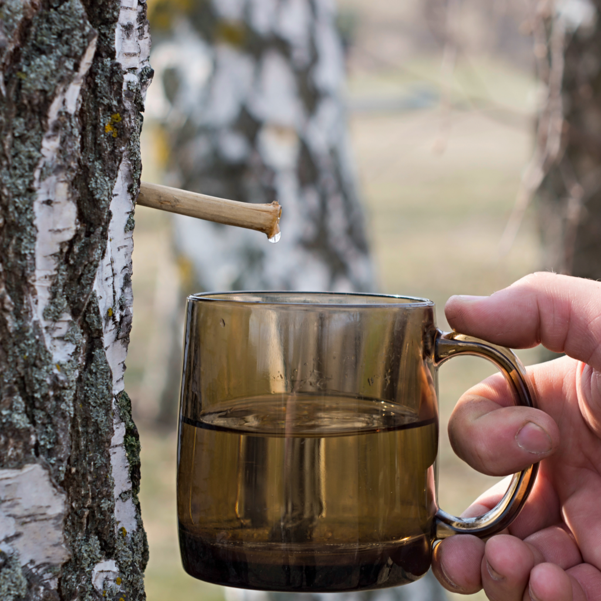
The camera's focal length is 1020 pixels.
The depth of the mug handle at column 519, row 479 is 352 mm.
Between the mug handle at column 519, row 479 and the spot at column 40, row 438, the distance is 168 mm.
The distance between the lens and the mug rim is 303 mm.
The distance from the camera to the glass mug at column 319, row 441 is 296 mm.
